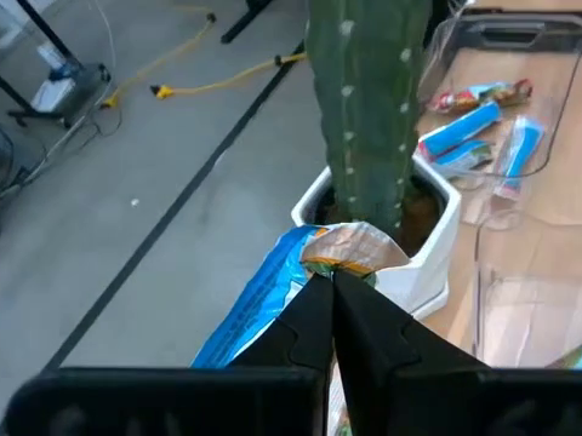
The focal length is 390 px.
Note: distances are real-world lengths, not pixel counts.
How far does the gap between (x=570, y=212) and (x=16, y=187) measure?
307.0 cm

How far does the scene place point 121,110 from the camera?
9.118 feet

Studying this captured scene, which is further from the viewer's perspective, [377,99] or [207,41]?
[207,41]

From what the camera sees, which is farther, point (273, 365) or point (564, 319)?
point (564, 319)

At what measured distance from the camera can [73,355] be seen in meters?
1.628

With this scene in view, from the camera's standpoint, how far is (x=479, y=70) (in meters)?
0.610

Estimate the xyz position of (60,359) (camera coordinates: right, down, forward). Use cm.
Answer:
(-97.0, 59.4, 164.1)

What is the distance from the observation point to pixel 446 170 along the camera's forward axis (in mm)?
508

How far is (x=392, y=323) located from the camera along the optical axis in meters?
0.073

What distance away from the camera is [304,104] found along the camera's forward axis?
2.136 meters

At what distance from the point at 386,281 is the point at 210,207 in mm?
1636

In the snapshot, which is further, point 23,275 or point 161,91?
point 161,91

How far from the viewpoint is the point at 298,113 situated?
6.909 ft

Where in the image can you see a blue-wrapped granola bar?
[262, 302]

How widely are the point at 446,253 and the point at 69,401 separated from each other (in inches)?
13.52

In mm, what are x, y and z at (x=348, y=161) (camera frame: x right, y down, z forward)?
(39, -38, 266)

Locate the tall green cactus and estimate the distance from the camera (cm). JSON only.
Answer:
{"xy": [365, 98], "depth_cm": 22.5}

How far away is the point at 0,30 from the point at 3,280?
100.38 inches

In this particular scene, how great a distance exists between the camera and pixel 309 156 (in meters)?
1.878
